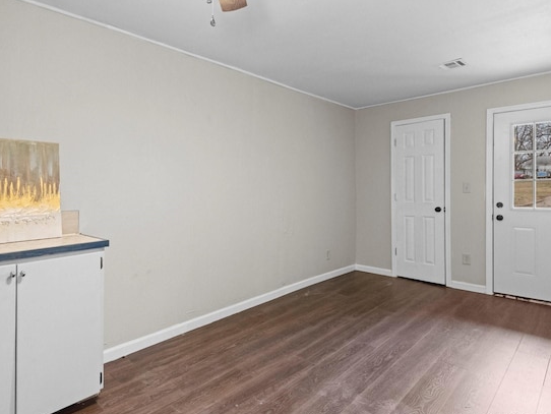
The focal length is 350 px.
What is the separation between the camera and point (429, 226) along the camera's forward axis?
4.50 meters

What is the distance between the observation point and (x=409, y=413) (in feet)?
6.61

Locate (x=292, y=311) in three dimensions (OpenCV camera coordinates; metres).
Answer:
(0.17, 1.05, 3.58)

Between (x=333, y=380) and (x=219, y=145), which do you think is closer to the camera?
(x=333, y=380)

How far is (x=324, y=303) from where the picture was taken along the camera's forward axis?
12.5 feet

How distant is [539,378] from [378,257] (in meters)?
2.72

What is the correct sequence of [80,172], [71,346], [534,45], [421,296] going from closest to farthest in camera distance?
1. [71,346]
2. [80,172]
3. [534,45]
4. [421,296]

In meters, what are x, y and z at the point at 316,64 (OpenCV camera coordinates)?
(0.40, -1.37, 3.32)

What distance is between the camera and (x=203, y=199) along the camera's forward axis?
10.5ft

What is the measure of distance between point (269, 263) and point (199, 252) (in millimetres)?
971

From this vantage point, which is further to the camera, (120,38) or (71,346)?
(120,38)

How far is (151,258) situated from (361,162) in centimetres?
339

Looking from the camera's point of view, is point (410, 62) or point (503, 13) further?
point (410, 62)

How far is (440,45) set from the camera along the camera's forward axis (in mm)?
2851

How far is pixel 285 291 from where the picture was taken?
410cm

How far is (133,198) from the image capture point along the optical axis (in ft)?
8.88

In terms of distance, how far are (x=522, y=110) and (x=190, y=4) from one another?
11.8ft

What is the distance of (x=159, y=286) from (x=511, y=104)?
4.08m

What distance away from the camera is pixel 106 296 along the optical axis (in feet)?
8.49

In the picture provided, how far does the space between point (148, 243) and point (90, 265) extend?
28.6 inches

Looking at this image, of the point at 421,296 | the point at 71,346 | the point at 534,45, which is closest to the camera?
the point at 71,346

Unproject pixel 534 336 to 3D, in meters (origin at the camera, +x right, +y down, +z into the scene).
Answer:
(2.17, 1.08, 2.99)

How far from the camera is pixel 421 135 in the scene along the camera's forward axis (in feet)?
14.8
